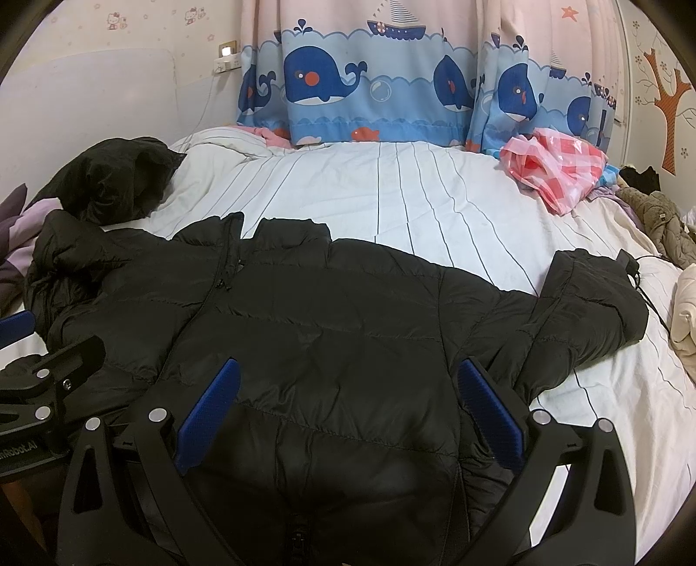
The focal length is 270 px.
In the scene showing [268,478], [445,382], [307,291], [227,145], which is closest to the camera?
[268,478]

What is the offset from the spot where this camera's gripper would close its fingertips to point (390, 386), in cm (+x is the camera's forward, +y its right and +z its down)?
(5.0, 2.9, 3.7)

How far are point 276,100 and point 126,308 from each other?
940 mm

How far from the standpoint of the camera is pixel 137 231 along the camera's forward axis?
16.67 inches

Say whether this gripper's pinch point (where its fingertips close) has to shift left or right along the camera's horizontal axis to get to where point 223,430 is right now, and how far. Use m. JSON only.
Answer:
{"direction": "left", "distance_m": 0.083}

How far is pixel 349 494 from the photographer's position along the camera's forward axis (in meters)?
0.12

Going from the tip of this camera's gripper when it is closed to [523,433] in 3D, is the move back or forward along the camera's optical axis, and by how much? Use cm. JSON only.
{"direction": "back", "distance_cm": 7.3}

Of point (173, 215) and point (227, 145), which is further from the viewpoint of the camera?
point (227, 145)

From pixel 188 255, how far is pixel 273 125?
0.81 metres

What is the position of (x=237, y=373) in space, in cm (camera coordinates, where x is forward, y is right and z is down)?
(11.2, -5.2, 4.2)

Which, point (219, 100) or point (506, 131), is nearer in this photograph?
point (506, 131)

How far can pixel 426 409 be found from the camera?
0.523 feet

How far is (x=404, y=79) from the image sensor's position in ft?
2.36

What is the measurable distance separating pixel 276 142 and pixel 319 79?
28.1 centimetres

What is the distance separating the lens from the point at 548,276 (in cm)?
25.0

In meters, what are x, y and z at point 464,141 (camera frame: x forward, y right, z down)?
(0.849, 0.444, -0.543)

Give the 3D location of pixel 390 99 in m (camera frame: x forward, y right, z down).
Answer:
(0.766, 0.146, -0.642)

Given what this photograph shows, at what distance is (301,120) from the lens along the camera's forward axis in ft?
2.66

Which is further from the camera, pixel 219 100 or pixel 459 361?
pixel 219 100

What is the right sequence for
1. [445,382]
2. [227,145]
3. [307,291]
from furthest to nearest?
[227,145] → [307,291] → [445,382]

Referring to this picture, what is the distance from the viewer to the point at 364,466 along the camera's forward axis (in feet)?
0.43

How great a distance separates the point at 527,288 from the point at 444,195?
1.071 feet

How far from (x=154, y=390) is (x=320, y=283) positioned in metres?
0.20

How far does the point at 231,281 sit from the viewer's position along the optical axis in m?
0.30

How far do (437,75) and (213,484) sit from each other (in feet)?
3.66

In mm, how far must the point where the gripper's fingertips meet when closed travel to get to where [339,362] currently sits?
77

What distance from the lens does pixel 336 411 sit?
16.2 cm
